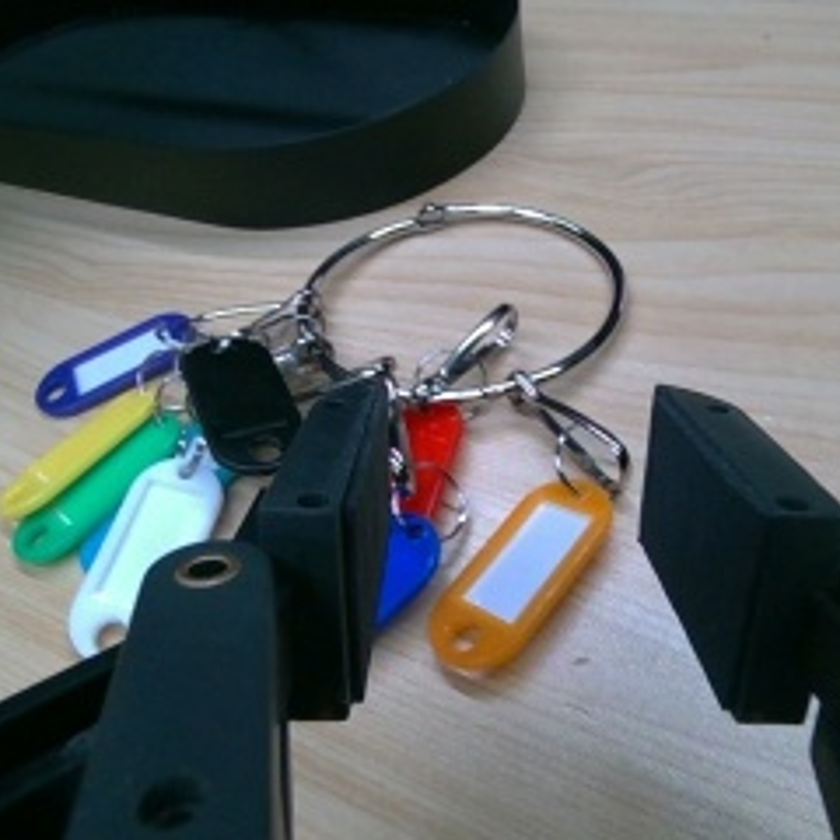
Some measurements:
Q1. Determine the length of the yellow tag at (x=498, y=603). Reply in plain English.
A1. Measured along its longest side, the yellow tag at (x=498, y=603) is about 46 millimetres.

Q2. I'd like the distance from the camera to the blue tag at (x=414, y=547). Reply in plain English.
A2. Looking through the camera, the blue tag at (x=414, y=547) is about 151 millimetres away.

